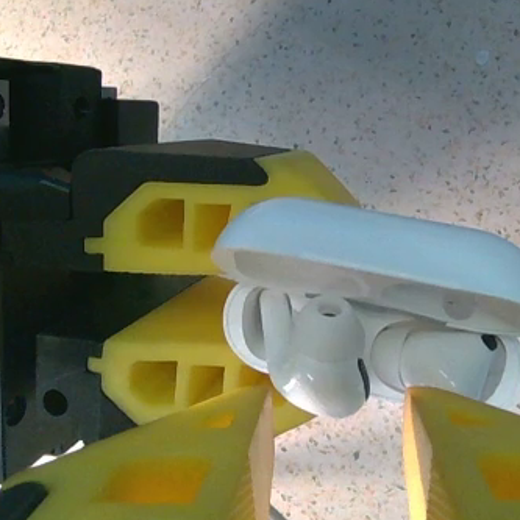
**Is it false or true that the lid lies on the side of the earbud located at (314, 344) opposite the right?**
False

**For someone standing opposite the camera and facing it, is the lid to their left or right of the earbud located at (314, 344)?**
Left

